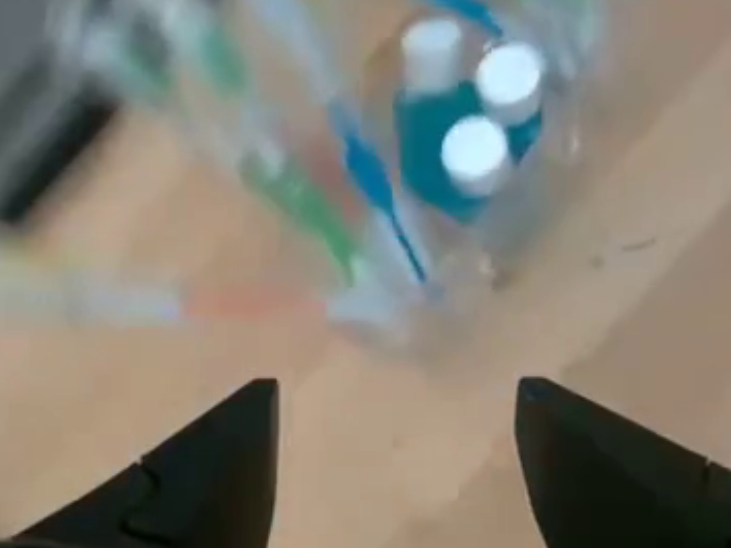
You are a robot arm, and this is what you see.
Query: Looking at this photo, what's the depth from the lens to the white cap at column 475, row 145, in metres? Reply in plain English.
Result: I'd say 0.233 metres.
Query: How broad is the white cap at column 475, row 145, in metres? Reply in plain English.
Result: Just about 0.026 metres.
